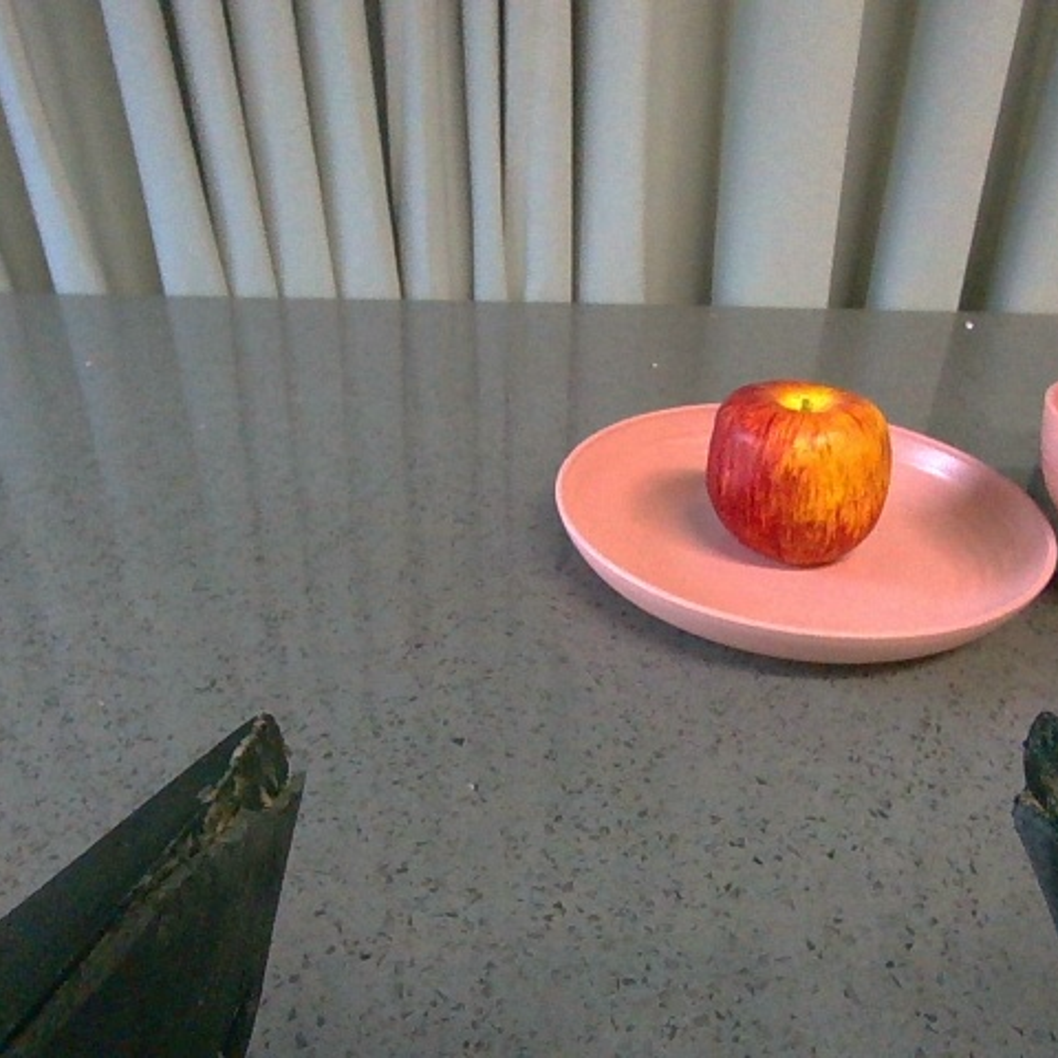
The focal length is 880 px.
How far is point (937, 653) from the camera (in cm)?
30.9
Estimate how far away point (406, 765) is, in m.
0.26
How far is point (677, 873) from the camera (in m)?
0.22
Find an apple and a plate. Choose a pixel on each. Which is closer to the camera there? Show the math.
Apple: pixel (799, 450), depth ≈ 31.6 cm
Plate: pixel (955, 556), depth ≈ 35.2 cm
Depths: 31.6 < 35.2
Answer: apple
